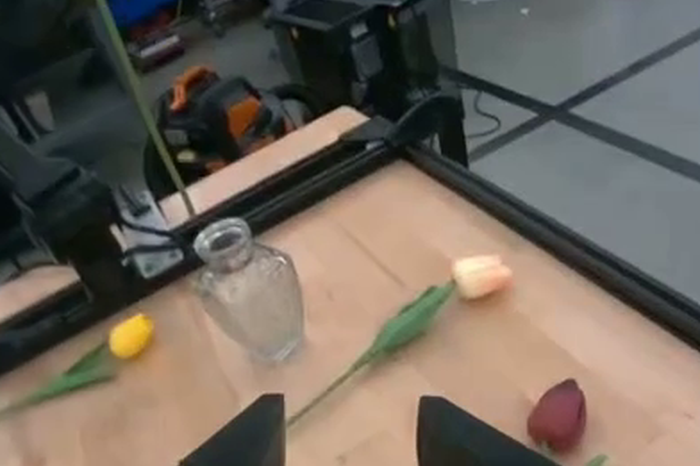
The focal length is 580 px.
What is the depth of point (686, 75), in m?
2.14
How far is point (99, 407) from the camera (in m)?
0.55
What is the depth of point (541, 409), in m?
0.38
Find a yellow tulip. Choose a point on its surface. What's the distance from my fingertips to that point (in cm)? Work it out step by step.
Where the fingertips would meet: at (356, 413), depth ≈ 10.9 cm
Yellow tulip: at (129, 338), depth ≈ 56.5 cm
Forward = object depth − fingertip depth = 56.5 − 10.9 = 45.6 cm
Right of the fingertips ≈ -17.8 cm
Down from the fingertips ≈ 0.4 cm
Straight-line distance = √(forward² + right² + down²) = √(45.6² + (-17.8)² + 0.4²) = 49.0 cm
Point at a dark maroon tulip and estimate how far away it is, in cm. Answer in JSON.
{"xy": [558, 418], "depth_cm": 36.7}
